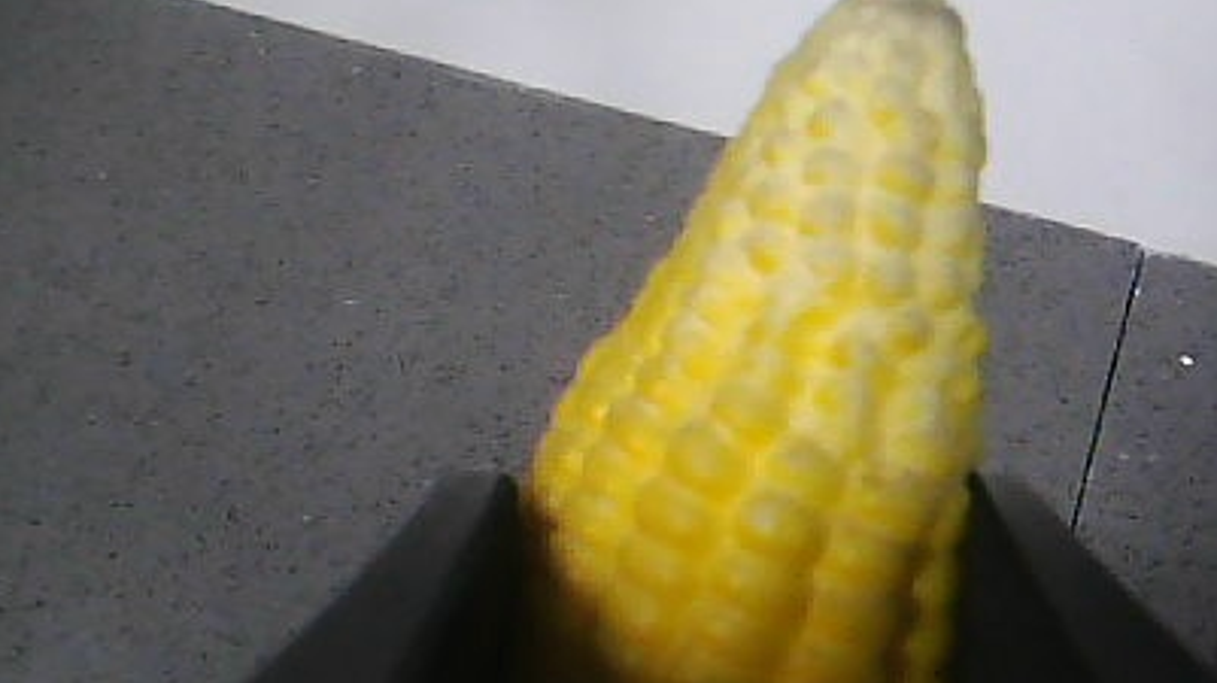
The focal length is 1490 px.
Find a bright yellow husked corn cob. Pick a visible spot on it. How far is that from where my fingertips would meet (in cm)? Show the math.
Where the fingertips would meet: pixel (745, 584), depth ≈ 12.0 cm
Bright yellow husked corn cob: pixel (745, 499), depth ≈ 10.4 cm
Ahead = object depth - fingertip depth = 10.4 - 12.0 = -1.6 cm
Right of the fingertips ≈ 0.0 cm
Down from the fingertips ≈ -1.0 cm
Distance = √(ahead² + right² + down²) = √((-1.6)² + 0.0² + (-1.0)²) = 1.9 cm
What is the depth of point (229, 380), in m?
0.574
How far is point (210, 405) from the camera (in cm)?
56.7
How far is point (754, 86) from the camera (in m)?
0.611
